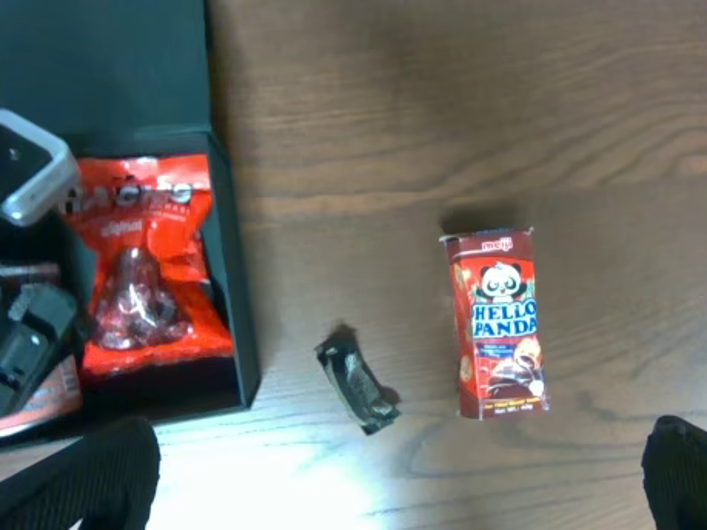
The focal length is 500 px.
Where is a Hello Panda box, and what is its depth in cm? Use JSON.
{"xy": [490, 254], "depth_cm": 37.7}
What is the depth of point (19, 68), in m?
0.314
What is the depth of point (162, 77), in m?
0.319
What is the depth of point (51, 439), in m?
0.314
